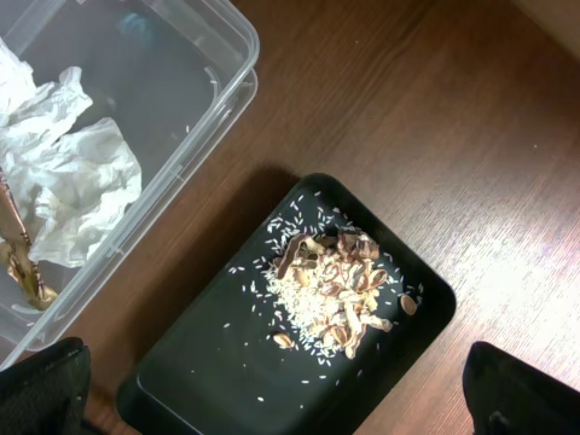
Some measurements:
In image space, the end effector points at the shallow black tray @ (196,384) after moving down.
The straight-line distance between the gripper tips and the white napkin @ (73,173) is 0.293 m.
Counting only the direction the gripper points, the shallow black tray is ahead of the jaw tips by 0.197 m.
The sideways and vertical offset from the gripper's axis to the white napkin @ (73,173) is 0.169 m left and 0.031 m down.
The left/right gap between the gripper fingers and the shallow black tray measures 0.075 m left.
